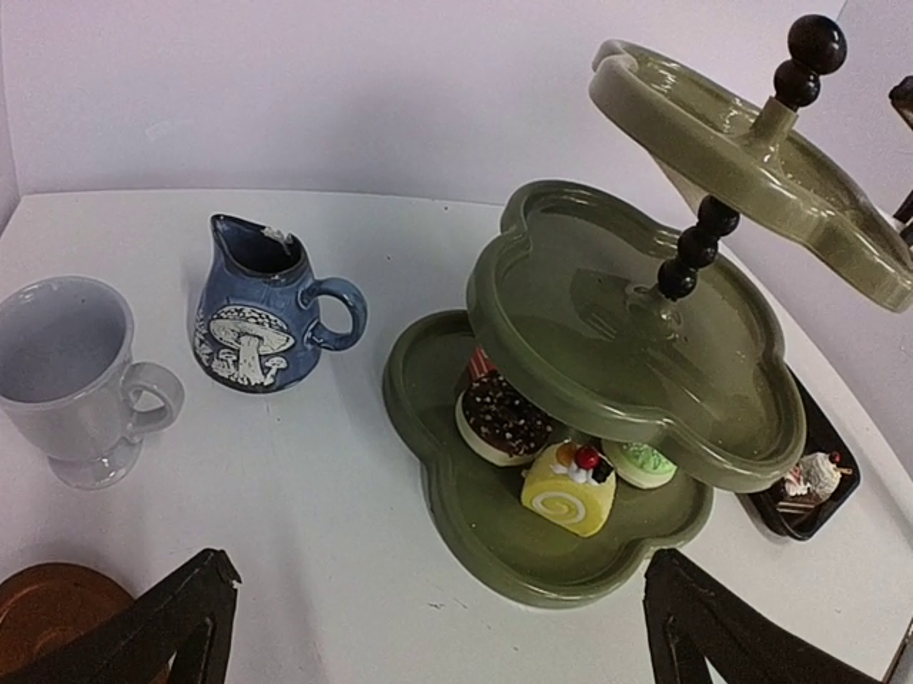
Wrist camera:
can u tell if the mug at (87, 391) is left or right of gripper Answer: left
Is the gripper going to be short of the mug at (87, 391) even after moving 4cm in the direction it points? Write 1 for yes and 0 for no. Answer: 1
